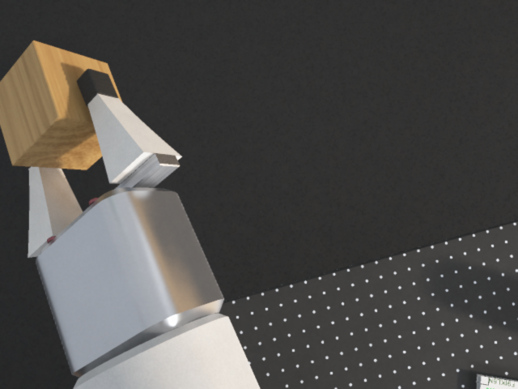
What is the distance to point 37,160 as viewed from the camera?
0.214 metres

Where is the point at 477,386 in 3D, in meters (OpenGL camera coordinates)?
(0.276, -0.241, -0.551)

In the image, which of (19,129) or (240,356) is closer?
(240,356)

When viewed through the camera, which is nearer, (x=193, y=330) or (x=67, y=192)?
(x=193, y=330)

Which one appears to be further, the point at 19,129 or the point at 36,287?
the point at 36,287

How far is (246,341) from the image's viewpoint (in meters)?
0.561

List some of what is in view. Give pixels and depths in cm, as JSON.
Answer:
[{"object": "block", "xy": [48, 109], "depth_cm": 19.3}]

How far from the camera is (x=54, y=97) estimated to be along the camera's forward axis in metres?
0.193

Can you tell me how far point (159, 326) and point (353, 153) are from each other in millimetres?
1127

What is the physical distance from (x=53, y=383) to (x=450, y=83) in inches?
53.56

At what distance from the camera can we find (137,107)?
125.4cm

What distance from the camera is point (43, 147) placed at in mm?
206

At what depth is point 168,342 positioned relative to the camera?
15.8 cm

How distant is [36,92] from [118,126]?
0.147ft

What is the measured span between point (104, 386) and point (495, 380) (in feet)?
1.797

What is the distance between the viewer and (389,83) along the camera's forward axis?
126.9 centimetres

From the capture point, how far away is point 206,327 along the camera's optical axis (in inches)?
6.66

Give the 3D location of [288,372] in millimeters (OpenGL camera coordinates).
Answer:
(37, -225, -555)
